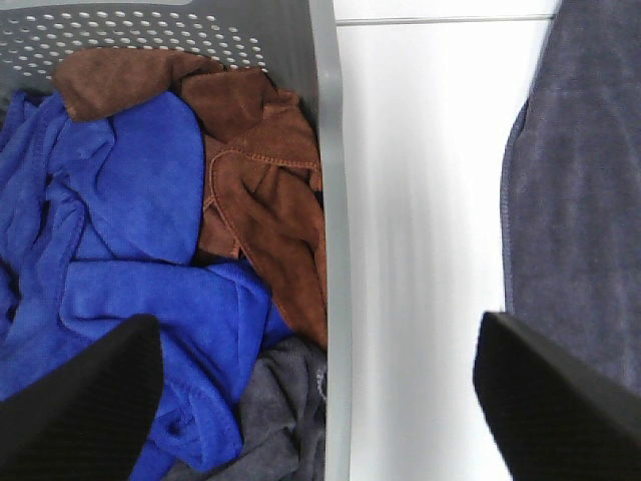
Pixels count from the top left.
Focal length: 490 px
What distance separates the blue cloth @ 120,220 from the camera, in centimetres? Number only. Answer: 29.8
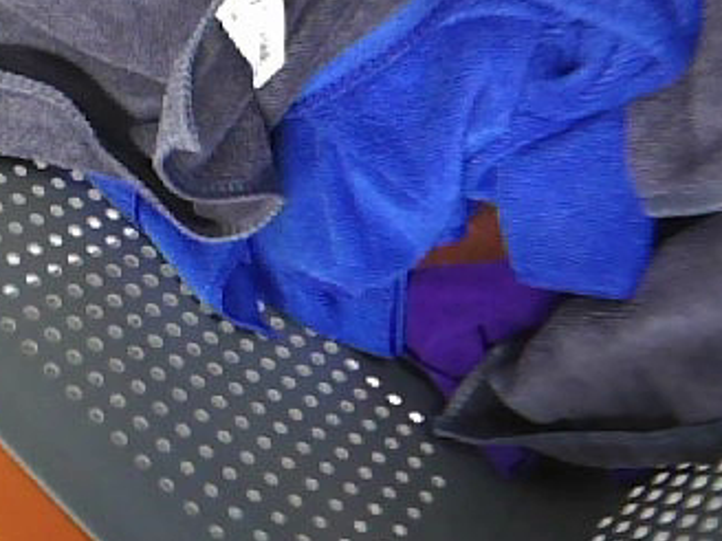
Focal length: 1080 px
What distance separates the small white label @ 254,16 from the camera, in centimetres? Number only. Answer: 27.2
